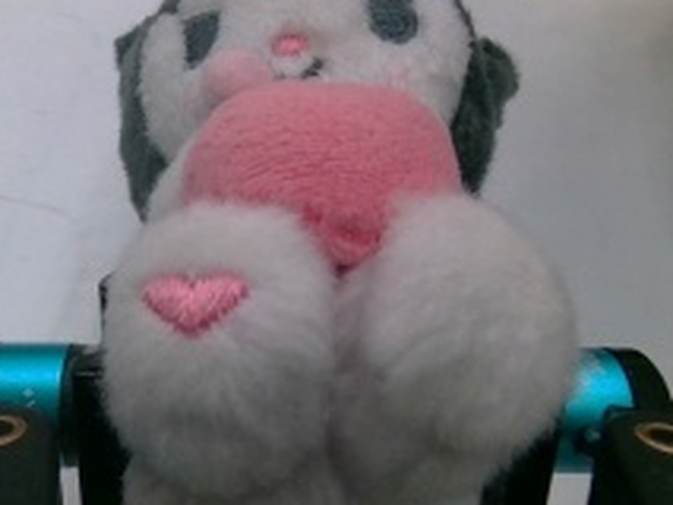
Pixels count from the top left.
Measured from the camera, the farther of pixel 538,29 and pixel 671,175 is pixel 538,29.
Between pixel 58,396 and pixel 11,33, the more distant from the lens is pixel 11,33.
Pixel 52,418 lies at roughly 7.7 centimeters from the camera.
